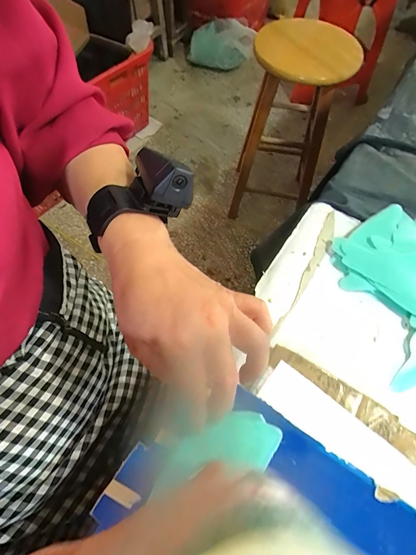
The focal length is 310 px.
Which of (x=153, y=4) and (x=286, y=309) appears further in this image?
(x=153, y=4)

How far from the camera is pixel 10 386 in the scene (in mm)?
274

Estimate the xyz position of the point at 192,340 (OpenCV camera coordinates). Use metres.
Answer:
(-0.010, 0.042, 0.209)

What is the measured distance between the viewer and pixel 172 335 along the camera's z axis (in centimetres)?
20.7

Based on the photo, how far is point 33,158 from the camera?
274 mm

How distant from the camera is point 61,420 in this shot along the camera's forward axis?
32.0 centimetres

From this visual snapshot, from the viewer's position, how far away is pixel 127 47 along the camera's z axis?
1241 mm

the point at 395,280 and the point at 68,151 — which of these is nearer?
the point at 68,151

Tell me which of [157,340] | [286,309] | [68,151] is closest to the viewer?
[157,340]

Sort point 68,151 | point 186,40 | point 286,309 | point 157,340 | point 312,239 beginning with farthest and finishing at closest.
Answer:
point 186,40 → point 312,239 → point 286,309 → point 68,151 → point 157,340

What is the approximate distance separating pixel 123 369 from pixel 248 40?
5.927ft

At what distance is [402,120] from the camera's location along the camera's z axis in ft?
1.472

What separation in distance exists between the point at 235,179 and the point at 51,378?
118.7 cm

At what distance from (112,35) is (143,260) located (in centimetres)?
143.3

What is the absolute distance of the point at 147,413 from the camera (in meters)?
0.412

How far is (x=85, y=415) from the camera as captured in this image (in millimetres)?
350

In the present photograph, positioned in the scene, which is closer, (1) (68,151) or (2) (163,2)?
(1) (68,151)

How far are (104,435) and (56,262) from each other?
20.5 centimetres

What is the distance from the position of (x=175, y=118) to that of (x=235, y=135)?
31.9 centimetres

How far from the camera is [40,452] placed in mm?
306

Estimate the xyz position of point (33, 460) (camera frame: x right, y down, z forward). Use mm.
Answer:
(-167, 175, 302)

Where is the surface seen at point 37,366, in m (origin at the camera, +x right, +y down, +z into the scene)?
(-0.160, 0.083, 0.295)

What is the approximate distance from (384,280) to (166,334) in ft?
0.786
